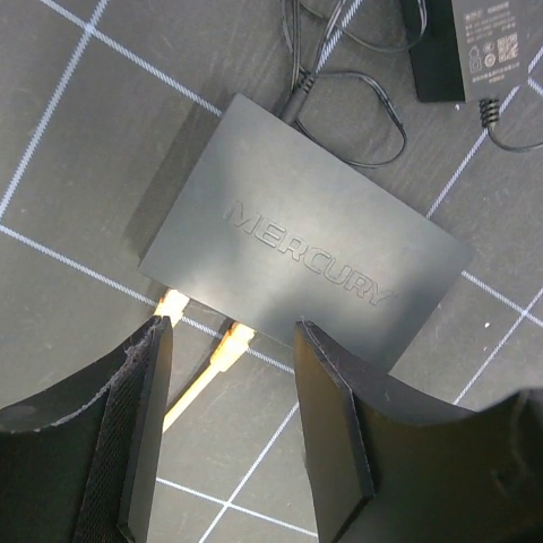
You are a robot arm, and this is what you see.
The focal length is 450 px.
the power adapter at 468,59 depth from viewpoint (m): 0.198
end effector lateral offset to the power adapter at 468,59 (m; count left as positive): -0.106
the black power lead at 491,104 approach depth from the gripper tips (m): 0.112
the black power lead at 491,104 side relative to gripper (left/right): right
